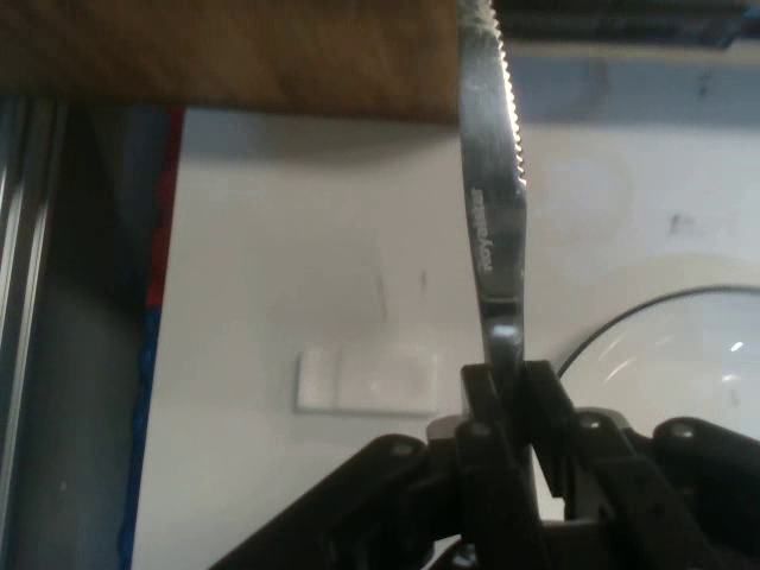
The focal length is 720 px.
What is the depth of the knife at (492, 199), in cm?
17.1
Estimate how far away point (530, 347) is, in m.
0.36
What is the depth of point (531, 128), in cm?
38.1
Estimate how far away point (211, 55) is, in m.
0.34
